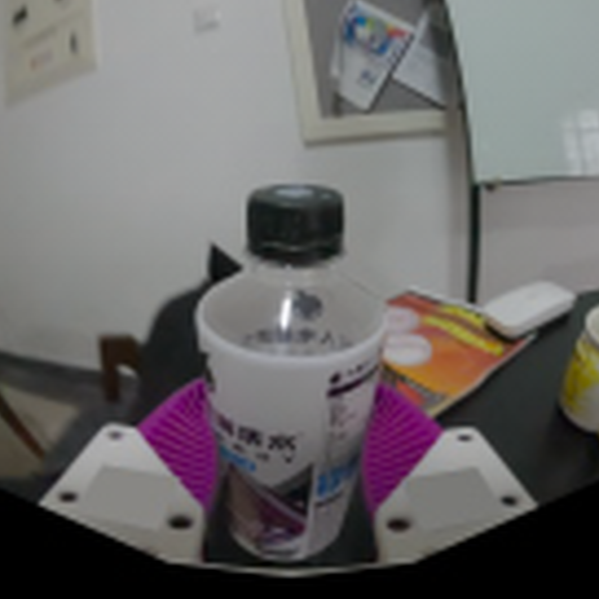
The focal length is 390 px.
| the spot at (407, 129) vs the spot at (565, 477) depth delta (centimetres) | 81 |
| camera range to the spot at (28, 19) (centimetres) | 95 |
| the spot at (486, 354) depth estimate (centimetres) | 37 |
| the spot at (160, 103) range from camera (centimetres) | 108 |
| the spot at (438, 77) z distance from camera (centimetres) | 93 |
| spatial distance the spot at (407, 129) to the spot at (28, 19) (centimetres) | 158 |
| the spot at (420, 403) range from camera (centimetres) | 33 |
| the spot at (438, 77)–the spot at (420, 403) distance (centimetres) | 99 |
